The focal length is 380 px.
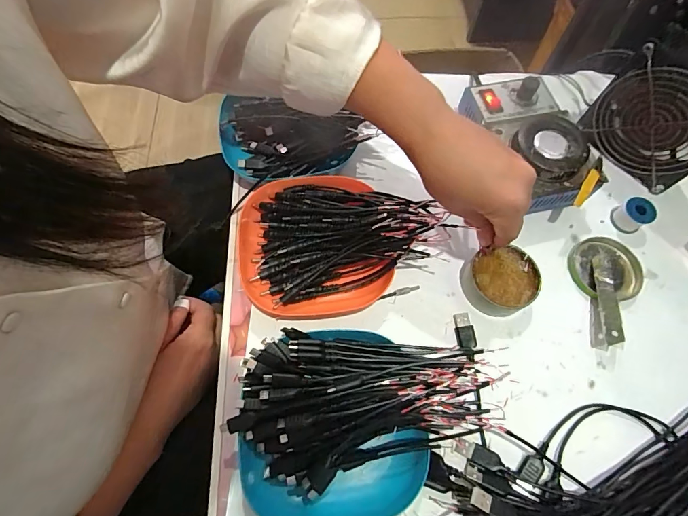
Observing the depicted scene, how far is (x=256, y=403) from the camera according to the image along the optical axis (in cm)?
28.9

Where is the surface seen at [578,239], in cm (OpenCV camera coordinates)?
(24.4, -2.0, 39.5)

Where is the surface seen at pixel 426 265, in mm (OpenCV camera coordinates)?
(82, 8, 378)

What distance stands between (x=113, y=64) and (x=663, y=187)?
53.4 cm

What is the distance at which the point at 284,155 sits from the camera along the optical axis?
0.401m

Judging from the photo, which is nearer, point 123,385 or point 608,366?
point 123,385

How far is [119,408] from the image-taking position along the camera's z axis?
0.266 metres

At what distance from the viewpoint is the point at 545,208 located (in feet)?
1.310

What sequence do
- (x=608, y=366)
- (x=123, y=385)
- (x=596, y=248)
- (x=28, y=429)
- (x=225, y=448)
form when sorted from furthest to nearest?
(x=596, y=248), (x=608, y=366), (x=225, y=448), (x=123, y=385), (x=28, y=429)

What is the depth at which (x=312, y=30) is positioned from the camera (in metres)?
0.253

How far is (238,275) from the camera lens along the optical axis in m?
0.366

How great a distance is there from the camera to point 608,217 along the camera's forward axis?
0.406m

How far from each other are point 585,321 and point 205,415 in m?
0.388

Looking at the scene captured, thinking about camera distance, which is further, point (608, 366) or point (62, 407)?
point (608, 366)

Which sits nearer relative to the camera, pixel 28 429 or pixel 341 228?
pixel 28 429

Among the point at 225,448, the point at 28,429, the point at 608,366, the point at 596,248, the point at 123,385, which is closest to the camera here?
the point at 28,429

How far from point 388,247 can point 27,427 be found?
269 mm

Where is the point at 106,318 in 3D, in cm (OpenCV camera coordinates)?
(-15.3, 3.9, 24.6)

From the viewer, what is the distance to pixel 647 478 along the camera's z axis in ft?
0.989

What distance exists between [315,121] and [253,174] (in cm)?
8.7

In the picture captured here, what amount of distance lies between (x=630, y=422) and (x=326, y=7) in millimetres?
407

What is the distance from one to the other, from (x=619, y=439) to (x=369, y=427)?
218 millimetres

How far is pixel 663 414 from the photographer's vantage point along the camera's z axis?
32.5 centimetres
